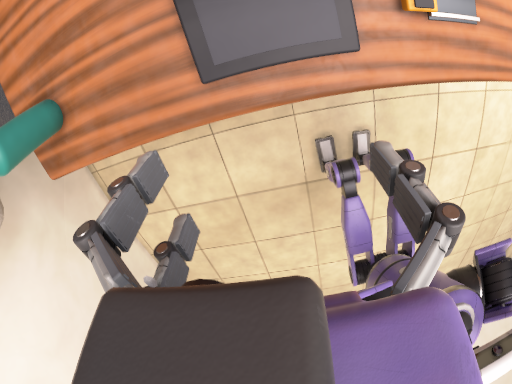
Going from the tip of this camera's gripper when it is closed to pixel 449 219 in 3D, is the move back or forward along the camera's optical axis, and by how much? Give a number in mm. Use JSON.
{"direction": "back", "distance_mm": 78}

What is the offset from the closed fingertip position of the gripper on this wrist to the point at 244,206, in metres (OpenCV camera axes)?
(-0.081, 0.100, 1.353)

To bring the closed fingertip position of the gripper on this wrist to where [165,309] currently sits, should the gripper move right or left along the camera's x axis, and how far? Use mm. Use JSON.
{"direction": "left", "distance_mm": 20}

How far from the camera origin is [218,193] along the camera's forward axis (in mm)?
1448

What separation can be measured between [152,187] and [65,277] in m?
1.386

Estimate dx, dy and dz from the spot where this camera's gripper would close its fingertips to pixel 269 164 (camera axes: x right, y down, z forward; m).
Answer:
(0.064, -0.139, 1.166)

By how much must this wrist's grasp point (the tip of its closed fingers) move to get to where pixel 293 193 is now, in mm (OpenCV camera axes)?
(212, 19, 1285)

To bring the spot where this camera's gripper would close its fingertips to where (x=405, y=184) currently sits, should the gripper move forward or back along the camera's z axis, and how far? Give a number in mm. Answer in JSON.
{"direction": "back", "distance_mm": 53}

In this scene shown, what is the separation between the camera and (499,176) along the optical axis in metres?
1.294

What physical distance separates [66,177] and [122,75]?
3.928 feet

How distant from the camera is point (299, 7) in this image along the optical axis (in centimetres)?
27.7

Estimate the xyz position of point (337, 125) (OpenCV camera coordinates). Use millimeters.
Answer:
(414, -338, 1167)

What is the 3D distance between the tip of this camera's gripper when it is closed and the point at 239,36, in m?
0.268

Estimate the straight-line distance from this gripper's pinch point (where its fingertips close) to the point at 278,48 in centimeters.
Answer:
26.1

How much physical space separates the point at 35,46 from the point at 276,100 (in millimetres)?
510

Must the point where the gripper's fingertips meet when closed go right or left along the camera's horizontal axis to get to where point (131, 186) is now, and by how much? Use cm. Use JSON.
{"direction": "left", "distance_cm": 7.3}

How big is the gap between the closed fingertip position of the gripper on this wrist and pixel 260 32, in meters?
0.267

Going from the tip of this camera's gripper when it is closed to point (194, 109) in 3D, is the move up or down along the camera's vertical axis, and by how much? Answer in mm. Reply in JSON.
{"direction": "up", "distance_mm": 131}

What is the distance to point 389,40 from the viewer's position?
306mm

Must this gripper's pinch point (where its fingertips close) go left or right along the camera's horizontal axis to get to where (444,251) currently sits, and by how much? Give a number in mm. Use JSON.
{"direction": "right", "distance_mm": 63}
